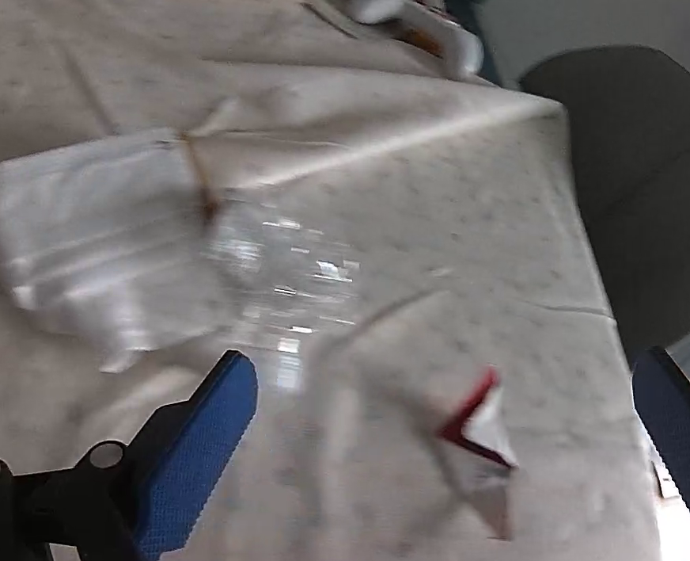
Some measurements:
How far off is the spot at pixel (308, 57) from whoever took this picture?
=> approx. 380 millimetres
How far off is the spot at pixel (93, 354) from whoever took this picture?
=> approx. 180 millimetres
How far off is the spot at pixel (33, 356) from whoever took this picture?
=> approx. 167 millimetres
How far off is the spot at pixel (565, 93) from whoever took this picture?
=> approx. 638 millimetres
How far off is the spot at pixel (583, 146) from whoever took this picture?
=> approx. 633 millimetres
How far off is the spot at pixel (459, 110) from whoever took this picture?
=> approx. 388 millimetres
